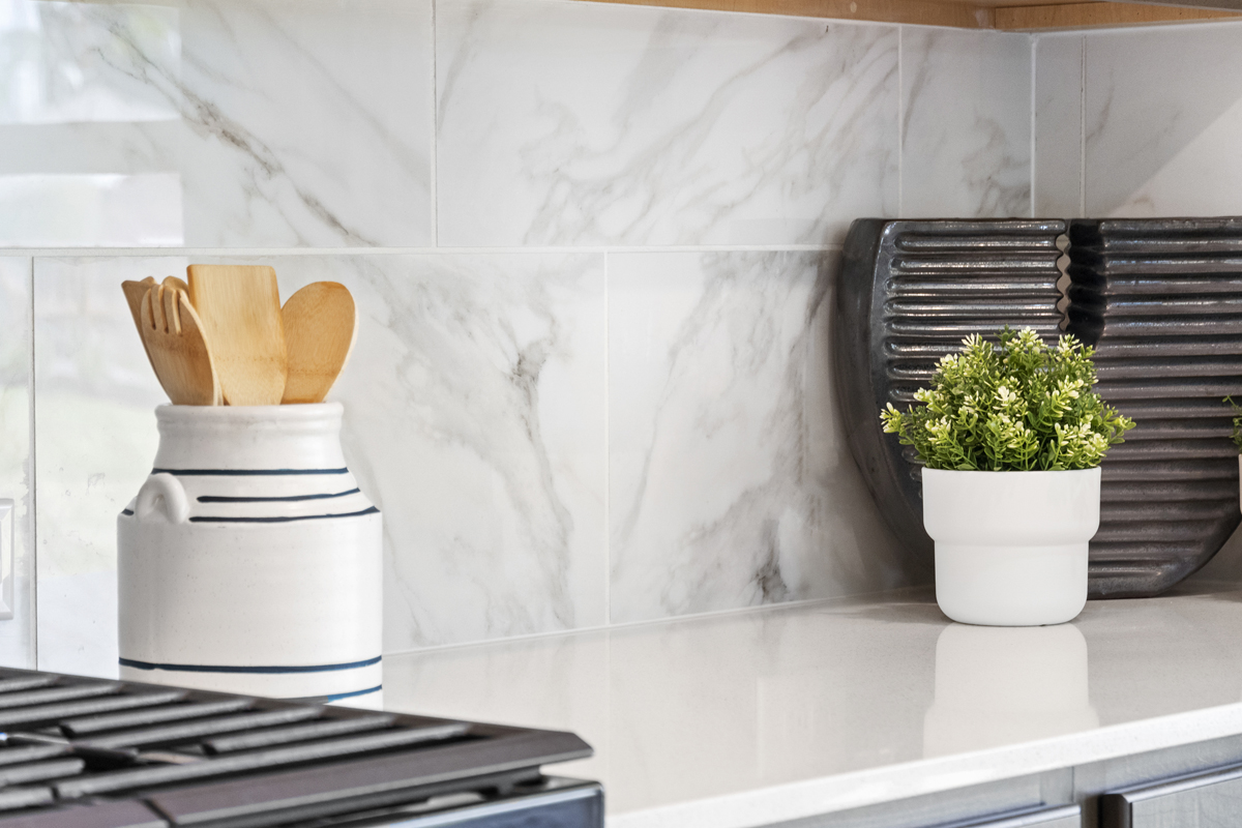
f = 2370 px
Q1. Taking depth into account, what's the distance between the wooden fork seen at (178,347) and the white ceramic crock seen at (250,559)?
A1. roughly 0.5 feet

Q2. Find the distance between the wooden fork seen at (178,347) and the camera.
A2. Somewhere near 5.1 feet.

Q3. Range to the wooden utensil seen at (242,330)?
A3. I'd say 5.2 feet.

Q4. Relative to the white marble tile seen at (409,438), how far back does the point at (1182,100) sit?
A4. The point at (1182,100) sits 1.1 feet further back.

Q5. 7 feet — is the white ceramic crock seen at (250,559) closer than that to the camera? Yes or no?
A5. yes

